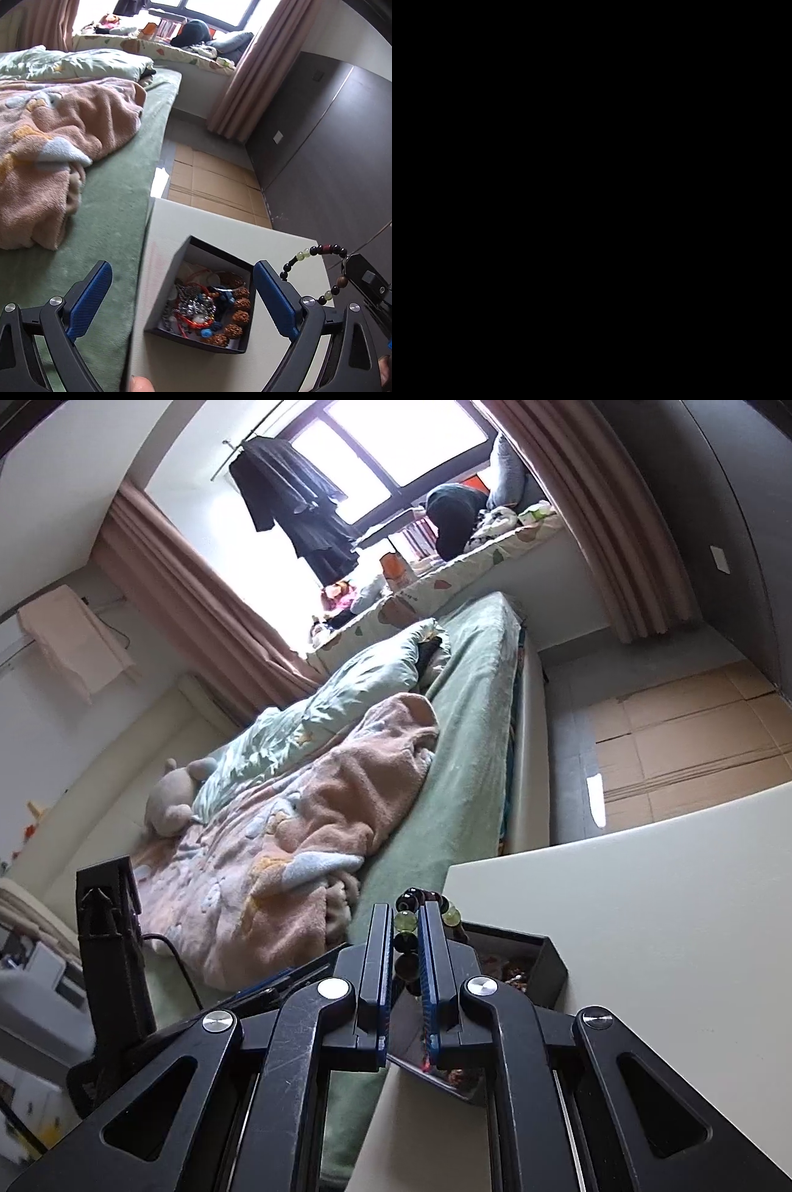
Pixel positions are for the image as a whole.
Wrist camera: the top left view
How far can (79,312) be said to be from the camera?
5.8 centimetres

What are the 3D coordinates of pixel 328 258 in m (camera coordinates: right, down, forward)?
(0.605, 0.268, 0.649)

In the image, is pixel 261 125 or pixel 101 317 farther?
pixel 261 125

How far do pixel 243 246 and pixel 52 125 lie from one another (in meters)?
0.403

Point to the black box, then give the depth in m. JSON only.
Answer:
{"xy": [210, 262], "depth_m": 0.224}

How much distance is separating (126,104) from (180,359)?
1.640 feet

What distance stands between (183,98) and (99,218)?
1.559 meters

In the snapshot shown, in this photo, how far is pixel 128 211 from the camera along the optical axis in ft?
0.877

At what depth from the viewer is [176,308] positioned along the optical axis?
17.9 cm

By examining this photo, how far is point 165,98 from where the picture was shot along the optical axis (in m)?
0.667

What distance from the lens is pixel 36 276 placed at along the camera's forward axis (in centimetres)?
14.2

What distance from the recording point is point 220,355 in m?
0.170

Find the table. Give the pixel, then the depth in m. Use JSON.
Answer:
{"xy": [276, 241], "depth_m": 0.359}

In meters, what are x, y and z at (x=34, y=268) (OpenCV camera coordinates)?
(-0.193, 0.084, 0.146)

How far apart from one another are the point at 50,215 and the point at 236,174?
1292 mm

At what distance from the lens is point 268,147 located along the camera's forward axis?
1386 millimetres

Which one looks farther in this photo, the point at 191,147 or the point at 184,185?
the point at 191,147

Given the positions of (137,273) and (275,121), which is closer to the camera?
(137,273)

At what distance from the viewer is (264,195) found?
1292 mm
